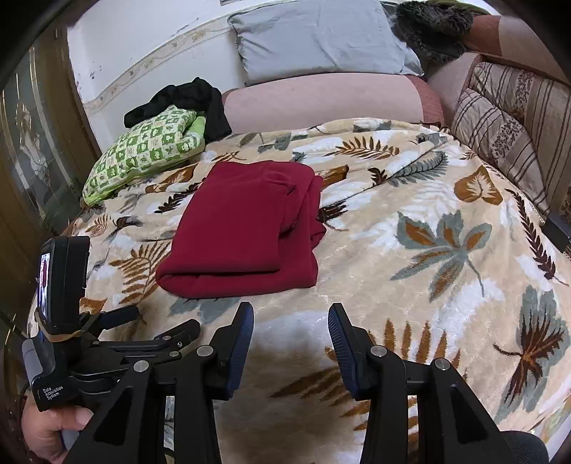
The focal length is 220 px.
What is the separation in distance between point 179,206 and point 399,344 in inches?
17.87

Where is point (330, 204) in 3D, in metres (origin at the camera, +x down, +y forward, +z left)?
(-0.072, 0.317, -0.064)

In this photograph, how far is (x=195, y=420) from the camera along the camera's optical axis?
1.77 inches

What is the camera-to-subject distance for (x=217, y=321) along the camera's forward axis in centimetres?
21.3

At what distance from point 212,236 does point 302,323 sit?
0.447 feet

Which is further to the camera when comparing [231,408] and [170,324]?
[170,324]

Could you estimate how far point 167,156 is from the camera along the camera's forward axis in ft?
1.741

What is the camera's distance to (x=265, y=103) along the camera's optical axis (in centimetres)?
55.7

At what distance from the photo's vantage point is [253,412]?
14.3cm

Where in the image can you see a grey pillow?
[321, 39]

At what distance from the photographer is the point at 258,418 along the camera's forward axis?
13.9cm

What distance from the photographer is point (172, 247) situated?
0.860 feet

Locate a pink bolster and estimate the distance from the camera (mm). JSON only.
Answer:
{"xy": [321, 100], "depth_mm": 527}

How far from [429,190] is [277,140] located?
1.453 ft

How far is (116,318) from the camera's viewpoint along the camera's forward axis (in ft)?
0.602

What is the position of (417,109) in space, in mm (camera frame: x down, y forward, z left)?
(-434, 475, -395)

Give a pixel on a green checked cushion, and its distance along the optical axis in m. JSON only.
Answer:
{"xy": [143, 150], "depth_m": 0.507}

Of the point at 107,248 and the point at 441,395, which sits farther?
the point at 107,248

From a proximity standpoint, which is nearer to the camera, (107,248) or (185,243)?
(185,243)

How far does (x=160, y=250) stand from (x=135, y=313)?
0.133 meters

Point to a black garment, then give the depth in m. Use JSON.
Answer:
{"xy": [193, 96], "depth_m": 0.566}
